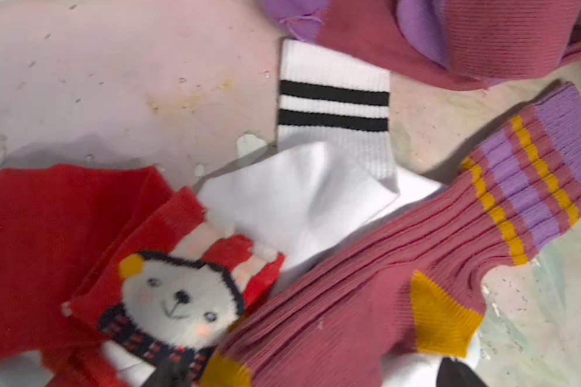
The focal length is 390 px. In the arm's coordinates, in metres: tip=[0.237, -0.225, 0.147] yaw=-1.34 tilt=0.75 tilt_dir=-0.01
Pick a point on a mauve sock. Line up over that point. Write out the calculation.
Mauve sock: pixel (343, 312)
Spot straight below the gripper: (269, 304)
Gap right in the picture: about 0.037 m
Gap up in the picture: about -0.005 m
Picture right, in the arm's axes = (cos(yaw), sin(yaw)) = (cos(-1.34), sin(-1.34)) = (0.229, -0.973)
Picture up, in the arm's axes = (-sin(yaw), cos(yaw)) = (0.973, 0.229)
Move = gap right * picture right + gap up * picture up = 0.037 * (0.229, -0.973) + (-0.005) * (0.973, 0.229) = (0.004, -0.037) m
Goal = tip + move = (0.237, -0.225) + (0.004, -0.037) = (0.241, -0.262) m
Length of the move = sqrt(0.004^2 + (-0.037)^2) = 0.037 m
Lined up to begin with (within 0.02 m)? 0.037 >= 0.02, so no
